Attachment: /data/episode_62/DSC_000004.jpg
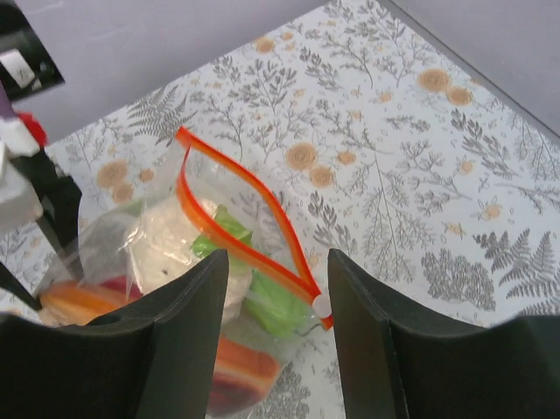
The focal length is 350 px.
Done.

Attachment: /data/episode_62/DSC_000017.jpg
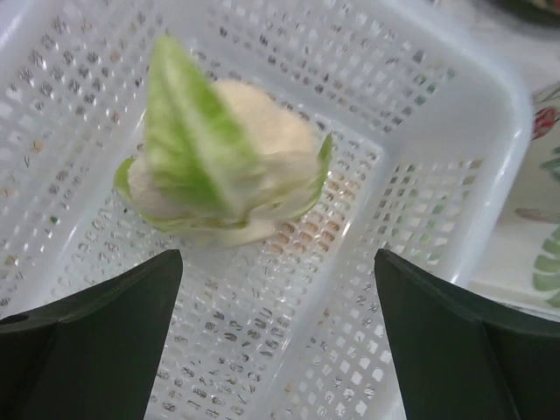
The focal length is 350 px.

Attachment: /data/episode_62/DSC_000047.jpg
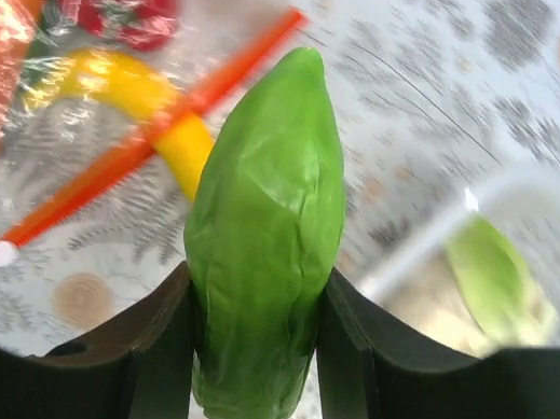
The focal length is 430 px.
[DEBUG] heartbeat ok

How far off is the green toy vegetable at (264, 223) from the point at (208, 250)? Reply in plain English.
I get 1.8cm.

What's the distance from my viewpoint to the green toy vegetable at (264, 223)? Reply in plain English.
That's 9.8cm.

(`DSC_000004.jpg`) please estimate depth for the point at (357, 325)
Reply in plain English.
It's roughly 9.2cm from the lens.

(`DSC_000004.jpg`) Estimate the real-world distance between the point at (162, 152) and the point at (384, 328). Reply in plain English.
I'd say 46.0cm.

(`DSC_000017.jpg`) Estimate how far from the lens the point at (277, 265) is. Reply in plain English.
Estimated at 27.2cm.

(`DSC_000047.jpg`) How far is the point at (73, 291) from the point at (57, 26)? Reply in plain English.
17.9cm

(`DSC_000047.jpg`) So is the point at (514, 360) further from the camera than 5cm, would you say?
no

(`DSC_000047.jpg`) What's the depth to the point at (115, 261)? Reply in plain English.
The point at (115, 261) sits about 29.5cm away.

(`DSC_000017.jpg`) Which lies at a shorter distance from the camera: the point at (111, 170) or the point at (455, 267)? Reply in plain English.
The point at (455, 267) is closer.

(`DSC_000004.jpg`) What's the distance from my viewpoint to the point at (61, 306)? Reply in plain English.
The camera is 28.0cm from the point at (61, 306).

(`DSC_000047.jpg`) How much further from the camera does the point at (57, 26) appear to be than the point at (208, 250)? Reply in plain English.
Just about 16.5cm.

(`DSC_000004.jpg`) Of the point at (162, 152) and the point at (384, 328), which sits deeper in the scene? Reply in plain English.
The point at (162, 152) is the farther one.

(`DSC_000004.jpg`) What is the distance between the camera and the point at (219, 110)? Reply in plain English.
It's about 49.3cm away.

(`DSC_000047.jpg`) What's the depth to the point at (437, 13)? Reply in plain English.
Estimated at 32.5cm.

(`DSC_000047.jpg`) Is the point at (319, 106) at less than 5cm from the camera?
no

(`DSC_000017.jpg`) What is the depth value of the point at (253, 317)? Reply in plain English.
Estimated at 26.8cm.

